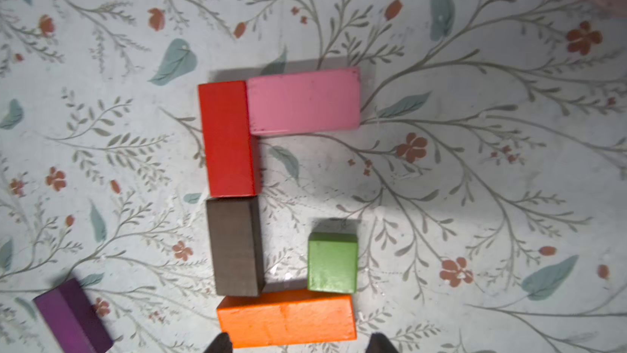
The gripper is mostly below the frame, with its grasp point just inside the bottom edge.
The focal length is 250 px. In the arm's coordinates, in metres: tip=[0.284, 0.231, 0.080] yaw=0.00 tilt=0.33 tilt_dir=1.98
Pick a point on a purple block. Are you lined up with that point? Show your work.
Purple block: pixel (72, 321)
Going straight down, the gripper lands at: (319, 274)
Error right in the image ≈ -0.185 m
Error up in the image ≈ -0.048 m
Image right, in the arm's axes = (cos(yaw), sin(yaw)) = (cos(0.00), sin(0.00)) = (1.000, 0.000)
Image up, in the arm's axes = (-sin(yaw), cos(yaw)) = (0.000, 1.000)
Move = error right × image right + error up × image up = -0.185 × (1.000, 0.000) + (-0.048) × (0.000, 1.000) = (-0.185, -0.048) m
New position = tip + move = (0.284, 0.231) + (-0.185, -0.048) = (0.099, 0.183) m
Distance to move = √((-0.185)² + (-0.048)²) = 0.191 m
Lined up (within 0.02 m)? 0.191 ≥ 0.02, so no
